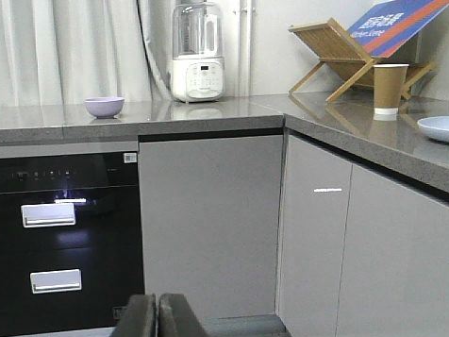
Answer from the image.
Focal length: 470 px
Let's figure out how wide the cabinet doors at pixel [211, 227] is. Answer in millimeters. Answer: 458 millimeters
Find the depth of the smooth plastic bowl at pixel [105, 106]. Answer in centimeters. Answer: 148.5 centimeters
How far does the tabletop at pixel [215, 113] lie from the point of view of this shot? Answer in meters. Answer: 1.539 meters
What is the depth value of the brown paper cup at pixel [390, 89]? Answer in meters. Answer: 1.277 meters
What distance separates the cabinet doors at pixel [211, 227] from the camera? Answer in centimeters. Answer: 156.5 centimeters
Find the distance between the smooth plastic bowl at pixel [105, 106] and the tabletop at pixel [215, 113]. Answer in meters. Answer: 0.358 meters
